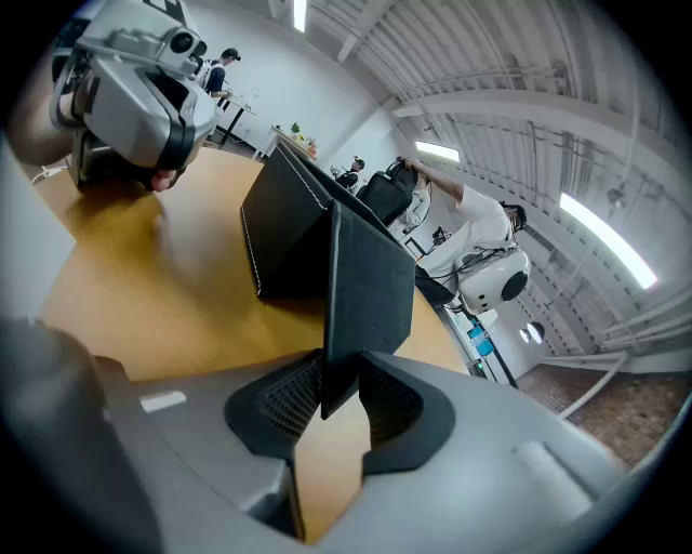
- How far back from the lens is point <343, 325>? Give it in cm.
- 9.8 cm
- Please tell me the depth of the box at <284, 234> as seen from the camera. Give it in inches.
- 5.3 in
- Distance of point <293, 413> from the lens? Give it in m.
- 0.066 m
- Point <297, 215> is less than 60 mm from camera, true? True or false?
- false
